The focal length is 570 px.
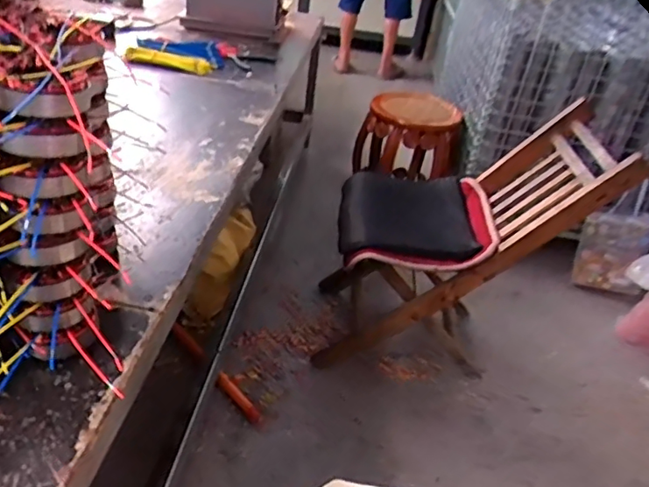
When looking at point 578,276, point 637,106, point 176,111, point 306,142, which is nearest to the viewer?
point 176,111

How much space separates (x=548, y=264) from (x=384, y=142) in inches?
23.98

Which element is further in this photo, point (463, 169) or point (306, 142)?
point (306, 142)

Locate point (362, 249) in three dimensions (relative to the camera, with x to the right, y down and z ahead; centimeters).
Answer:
(7.6, 1.2, 116.9)

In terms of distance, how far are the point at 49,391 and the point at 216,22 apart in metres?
1.386

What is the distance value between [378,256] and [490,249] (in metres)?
0.232

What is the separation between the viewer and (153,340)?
0.688m

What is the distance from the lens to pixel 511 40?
4.271ft

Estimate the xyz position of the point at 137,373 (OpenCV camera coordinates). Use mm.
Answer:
(-218, 152, 650)

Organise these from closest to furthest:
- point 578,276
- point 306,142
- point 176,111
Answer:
1. point 176,111
2. point 578,276
3. point 306,142

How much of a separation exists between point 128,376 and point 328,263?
3.591 ft

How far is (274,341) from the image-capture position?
4.657ft

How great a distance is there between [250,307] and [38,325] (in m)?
0.880

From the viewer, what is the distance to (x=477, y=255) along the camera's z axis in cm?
120.3

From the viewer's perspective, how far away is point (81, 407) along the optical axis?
57.4 centimetres

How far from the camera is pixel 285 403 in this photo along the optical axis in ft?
4.155

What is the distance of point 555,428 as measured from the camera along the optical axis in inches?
52.07

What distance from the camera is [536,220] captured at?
121.8 centimetres

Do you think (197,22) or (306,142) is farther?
(306,142)

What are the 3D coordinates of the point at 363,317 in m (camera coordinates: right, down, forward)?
(0.102, 0.194, 1.495)

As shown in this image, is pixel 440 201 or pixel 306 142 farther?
pixel 306 142

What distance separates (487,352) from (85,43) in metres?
1.151

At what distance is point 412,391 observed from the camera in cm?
134.7
